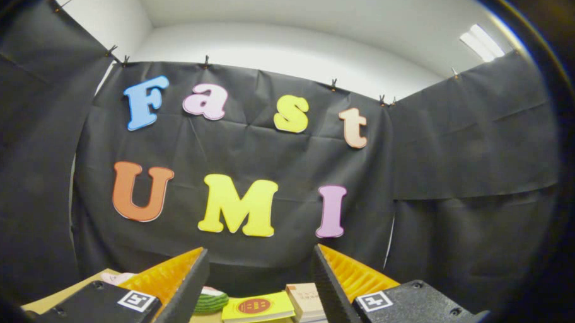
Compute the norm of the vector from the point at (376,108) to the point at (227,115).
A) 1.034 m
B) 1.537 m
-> A) 1.034 m
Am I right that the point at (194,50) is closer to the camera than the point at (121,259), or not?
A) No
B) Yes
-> A) No
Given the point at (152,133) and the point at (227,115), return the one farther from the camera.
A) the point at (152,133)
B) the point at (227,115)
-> B) the point at (227,115)
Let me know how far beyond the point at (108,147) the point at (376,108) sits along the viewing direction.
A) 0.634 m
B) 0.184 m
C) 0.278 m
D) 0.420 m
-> A) 0.634 m
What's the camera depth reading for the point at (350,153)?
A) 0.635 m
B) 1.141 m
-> B) 1.141 m
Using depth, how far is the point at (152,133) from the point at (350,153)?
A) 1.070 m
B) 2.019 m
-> A) 1.070 m
